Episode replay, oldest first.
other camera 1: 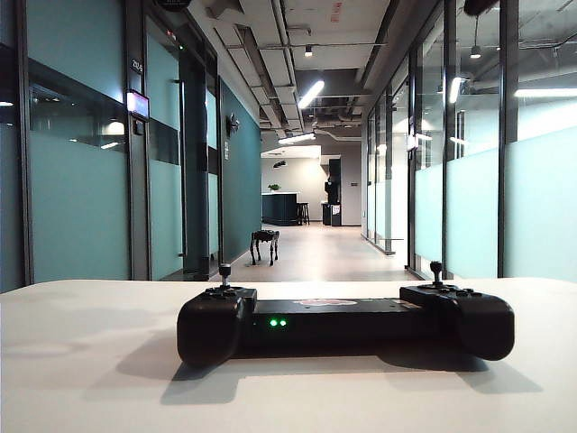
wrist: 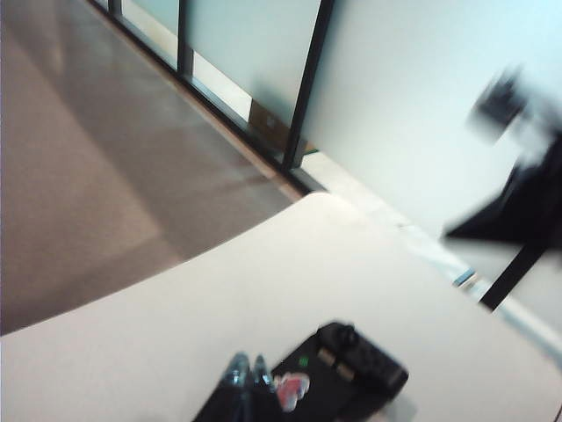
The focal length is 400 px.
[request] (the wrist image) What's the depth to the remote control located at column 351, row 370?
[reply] Looking through the camera, the remote control located at column 351, row 370 is about 0.4 meters away.
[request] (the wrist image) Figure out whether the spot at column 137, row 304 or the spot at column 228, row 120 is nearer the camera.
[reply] Of the spot at column 228, row 120 and the spot at column 137, row 304, the camera is closer to the spot at column 137, row 304.
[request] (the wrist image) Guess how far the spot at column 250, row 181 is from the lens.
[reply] The camera is separated from the spot at column 250, row 181 by 2.0 meters.
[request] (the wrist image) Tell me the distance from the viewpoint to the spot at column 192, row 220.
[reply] The spot at column 192, row 220 lies at roughly 1.7 meters from the camera.
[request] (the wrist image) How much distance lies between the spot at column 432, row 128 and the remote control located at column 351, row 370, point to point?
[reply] A string stretched from the spot at column 432, row 128 to the remote control located at column 351, row 370 would measure 1.1 meters.
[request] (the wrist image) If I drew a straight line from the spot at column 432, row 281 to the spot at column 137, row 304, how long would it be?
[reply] In the real scene, the spot at column 432, row 281 and the spot at column 137, row 304 are separated by 0.4 meters, point to point.
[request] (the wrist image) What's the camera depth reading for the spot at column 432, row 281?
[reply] The picture puts the spot at column 432, row 281 at a depth of 0.6 meters.
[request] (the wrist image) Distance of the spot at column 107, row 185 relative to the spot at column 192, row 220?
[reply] Measured in 3D, the distance from the spot at column 192, row 220 to the spot at column 107, row 185 is 0.4 meters.
